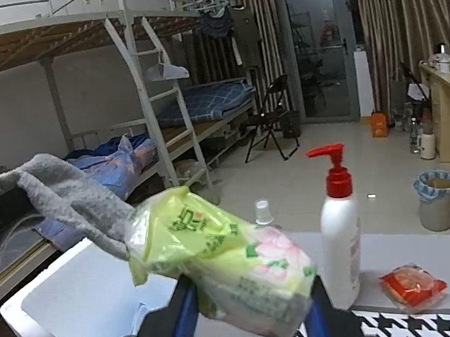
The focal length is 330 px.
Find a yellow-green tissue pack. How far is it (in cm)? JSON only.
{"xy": [253, 278], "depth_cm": 10.4}
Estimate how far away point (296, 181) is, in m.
2.529
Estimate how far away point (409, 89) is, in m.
2.660
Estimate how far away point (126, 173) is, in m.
1.605
